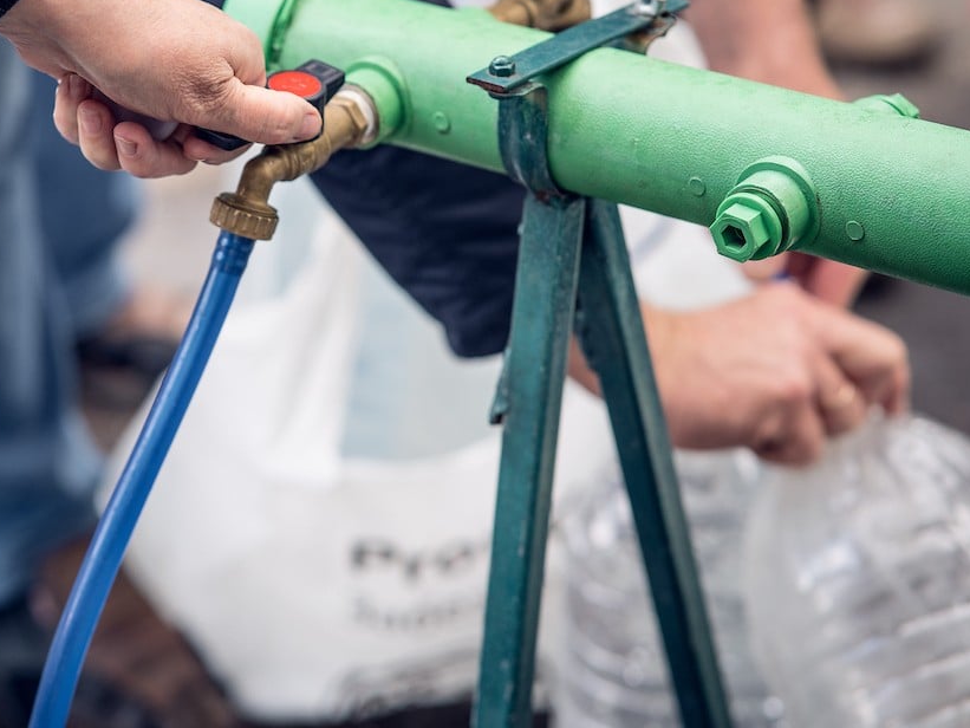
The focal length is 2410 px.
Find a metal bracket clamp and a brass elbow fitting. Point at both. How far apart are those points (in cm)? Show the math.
Metal bracket clamp: pixel (592, 33), depth: about 102.0 cm
Brass elbow fitting: pixel (292, 166), depth: about 100.7 cm
Offset across the image: about 13.9 cm
Depth offset = 102.0 - 100.7 = 1.3 cm
Straight-line distance = sqrt(offset across the image^2 + depth offset^2) = sqrt(13.9^2 + 1.3^2) = 14.0 cm
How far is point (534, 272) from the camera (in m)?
1.036
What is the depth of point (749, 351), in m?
1.170
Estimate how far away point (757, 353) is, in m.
1.168
